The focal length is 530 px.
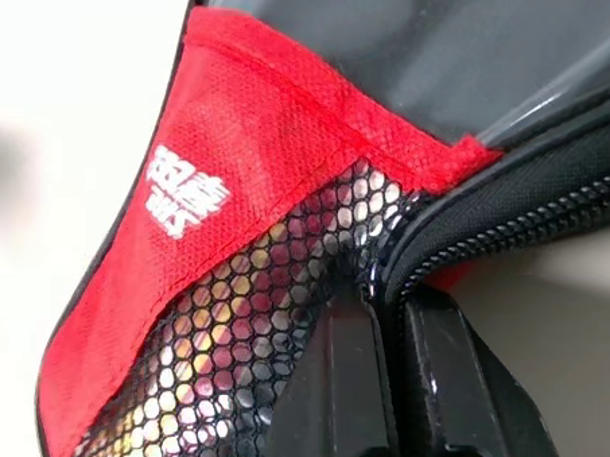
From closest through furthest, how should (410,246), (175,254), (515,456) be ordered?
(515,456)
(410,246)
(175,254)

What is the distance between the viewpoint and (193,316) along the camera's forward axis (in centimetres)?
10.6

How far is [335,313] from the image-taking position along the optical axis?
8.0 centimetres

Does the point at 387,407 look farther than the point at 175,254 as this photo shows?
No

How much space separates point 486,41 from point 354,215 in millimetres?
37

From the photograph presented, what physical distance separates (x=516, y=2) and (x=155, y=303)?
0.088 metres

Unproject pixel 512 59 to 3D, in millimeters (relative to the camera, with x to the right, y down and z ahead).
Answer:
(34, -27, 86)

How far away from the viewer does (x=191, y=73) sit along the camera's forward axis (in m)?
0.120

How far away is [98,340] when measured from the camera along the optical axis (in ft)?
0.434

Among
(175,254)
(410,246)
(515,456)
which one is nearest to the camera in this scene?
(515,456)

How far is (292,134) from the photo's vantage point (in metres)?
0.099

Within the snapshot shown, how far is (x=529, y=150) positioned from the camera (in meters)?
0.072

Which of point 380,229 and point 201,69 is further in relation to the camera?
point 201,69

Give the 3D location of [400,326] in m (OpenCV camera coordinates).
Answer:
(0.015, 0.015, 0.081)

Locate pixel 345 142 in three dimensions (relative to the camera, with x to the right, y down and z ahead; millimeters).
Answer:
(7, -15, 94)

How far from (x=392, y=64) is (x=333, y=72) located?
11 millimetres

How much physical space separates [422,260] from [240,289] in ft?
0.121

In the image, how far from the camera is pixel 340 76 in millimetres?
100

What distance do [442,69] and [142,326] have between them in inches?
3.15

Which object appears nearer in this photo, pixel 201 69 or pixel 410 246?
pixel 410 246

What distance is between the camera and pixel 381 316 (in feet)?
0.277

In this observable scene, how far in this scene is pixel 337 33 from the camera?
0.358 ft

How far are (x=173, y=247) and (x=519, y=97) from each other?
71 mm
